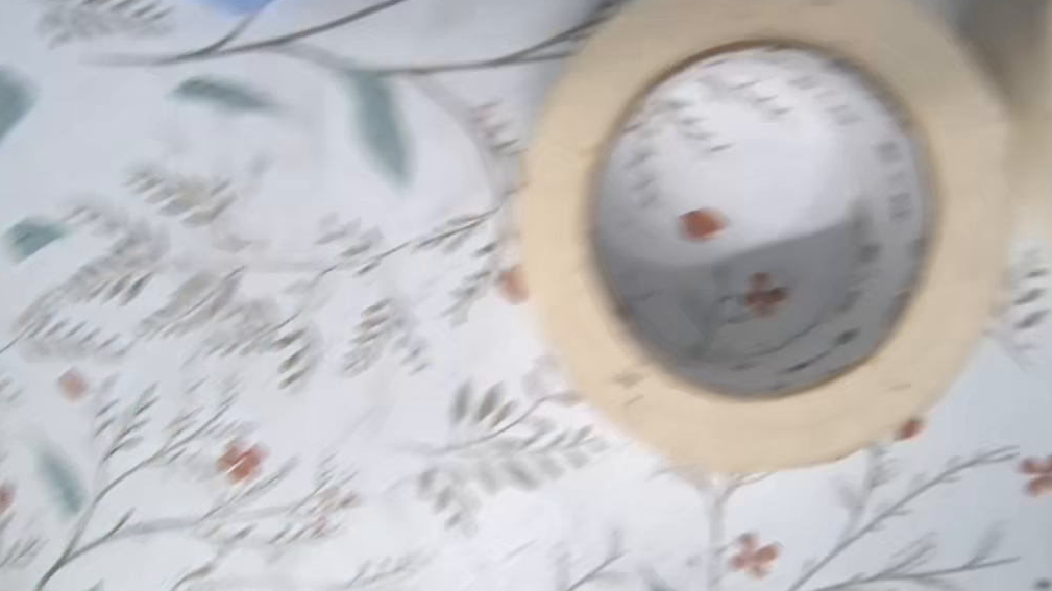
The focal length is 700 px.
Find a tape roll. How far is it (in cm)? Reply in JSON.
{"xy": [785, 32], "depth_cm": 16.2}
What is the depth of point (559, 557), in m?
0.23
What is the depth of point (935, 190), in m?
0.17
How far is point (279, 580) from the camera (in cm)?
24.2
